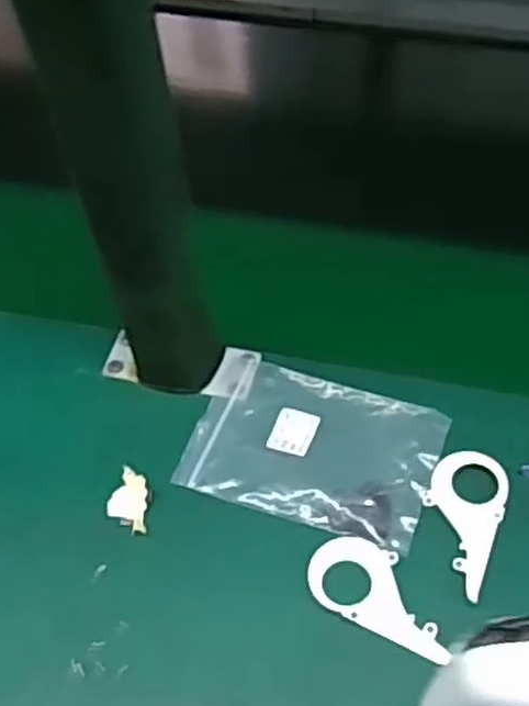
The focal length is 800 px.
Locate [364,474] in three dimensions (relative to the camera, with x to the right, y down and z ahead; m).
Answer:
(0.061, 0.075, 0.476)

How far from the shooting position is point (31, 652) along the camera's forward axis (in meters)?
0.430

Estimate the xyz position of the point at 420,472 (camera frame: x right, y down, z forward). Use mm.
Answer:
(95, 73, 475)

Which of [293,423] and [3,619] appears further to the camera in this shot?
[293,423]

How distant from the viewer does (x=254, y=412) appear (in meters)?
0.512

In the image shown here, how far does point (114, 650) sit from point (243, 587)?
0.077 metres

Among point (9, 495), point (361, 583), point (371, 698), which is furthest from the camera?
point (9, 495)

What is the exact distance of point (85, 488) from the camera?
1.620 ft

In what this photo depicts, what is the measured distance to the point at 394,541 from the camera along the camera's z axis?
448 mm

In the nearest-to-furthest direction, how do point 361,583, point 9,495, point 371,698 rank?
point 371,698
point 361,583
point 9,495

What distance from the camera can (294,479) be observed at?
47.7 cm

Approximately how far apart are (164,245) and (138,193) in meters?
0.037

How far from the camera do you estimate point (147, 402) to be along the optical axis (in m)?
0.533

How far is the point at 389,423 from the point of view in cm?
49.1

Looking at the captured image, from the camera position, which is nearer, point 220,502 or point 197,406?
point 220,502

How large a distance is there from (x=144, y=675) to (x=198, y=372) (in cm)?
19.6

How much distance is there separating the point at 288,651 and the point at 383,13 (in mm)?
1146

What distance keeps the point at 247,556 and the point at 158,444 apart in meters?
0.100

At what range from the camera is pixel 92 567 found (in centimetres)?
45.7

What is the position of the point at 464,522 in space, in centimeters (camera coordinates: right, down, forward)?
(11.7, 9.9, 45.2)

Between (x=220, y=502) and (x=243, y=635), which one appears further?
(x=220, y=502)

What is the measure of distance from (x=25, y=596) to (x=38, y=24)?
29.0cm

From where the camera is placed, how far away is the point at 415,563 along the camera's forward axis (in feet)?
1.439
